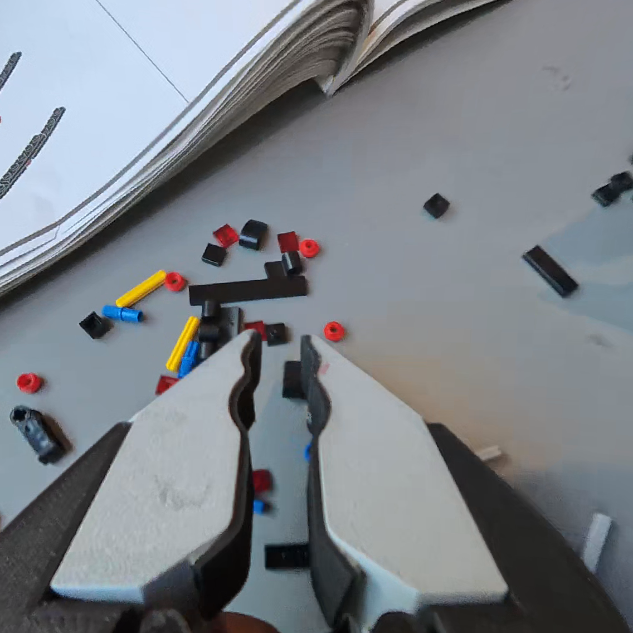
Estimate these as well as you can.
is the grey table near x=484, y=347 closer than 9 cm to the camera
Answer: no
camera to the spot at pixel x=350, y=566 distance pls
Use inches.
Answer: roughly 2.5 in
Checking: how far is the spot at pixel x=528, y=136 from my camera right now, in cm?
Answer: roughly 23.2 cm
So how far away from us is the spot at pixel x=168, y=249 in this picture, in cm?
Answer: roughly 19.3 cm
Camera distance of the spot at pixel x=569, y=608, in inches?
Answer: roughly 2.3 in
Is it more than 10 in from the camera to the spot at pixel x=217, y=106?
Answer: no
